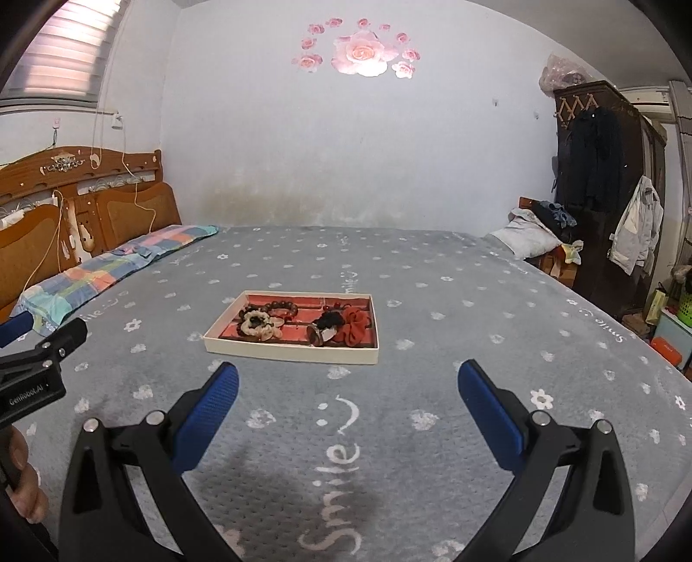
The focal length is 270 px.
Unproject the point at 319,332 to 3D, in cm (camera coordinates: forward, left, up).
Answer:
(48.6, 4.9, -8.8)

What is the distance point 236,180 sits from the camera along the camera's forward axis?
5.292 ft

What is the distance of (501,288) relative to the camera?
0.81m

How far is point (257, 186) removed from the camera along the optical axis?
1.63m

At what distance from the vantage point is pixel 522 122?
56.57 inches

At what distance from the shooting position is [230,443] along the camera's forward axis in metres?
0.27

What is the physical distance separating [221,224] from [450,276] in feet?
5.08

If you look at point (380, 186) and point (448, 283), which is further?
point (380, 186)

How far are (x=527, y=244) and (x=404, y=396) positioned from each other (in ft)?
5.06

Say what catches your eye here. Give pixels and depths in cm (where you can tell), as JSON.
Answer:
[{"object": "shallow cream tray", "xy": [290, 351], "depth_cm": 44.9}, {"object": "black scrunchie", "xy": [331, 320], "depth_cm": 51.0}, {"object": "orange-red scrunchie", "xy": [356, 330], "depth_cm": 50.8}, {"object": "brown bead bracelet", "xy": [283, 308]}, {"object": "dark wardrobe", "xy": [606, 190]}, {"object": "cream scrunchie", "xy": [258, 324], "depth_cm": 54.6}]

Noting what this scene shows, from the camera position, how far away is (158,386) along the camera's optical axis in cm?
34.3

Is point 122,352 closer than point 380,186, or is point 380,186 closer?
point 122,352

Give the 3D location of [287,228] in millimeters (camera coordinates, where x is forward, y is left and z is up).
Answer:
(1639, 374, 354)

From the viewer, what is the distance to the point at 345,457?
0.27 meters

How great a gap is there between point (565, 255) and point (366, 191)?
1395 millimetres

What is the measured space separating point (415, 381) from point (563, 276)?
1752 millimetres

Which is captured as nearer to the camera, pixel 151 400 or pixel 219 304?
pixel 151 400

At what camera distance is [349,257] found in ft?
3.62
